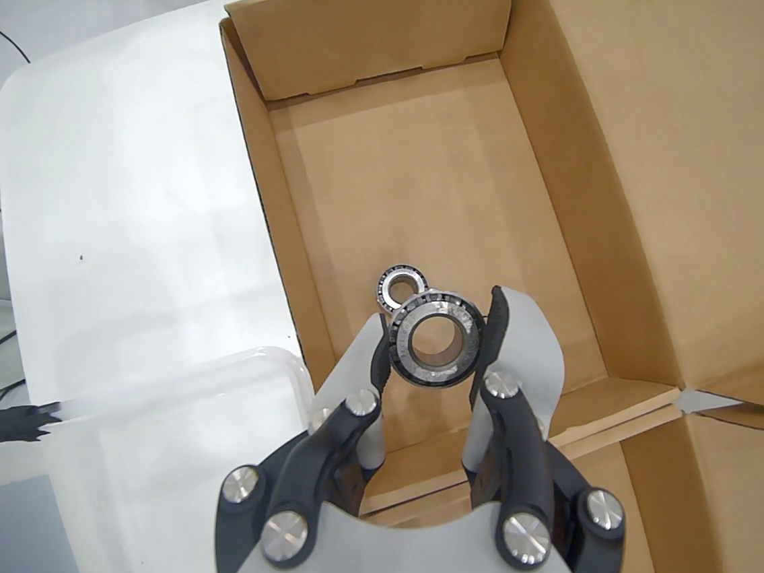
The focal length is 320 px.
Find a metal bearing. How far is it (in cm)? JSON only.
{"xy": [444, 369], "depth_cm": 12.0}
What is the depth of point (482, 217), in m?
0.252
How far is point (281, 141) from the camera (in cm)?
24.6
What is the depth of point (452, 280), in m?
0.245
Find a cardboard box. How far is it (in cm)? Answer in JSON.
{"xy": [638, 151], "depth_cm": 19.2}
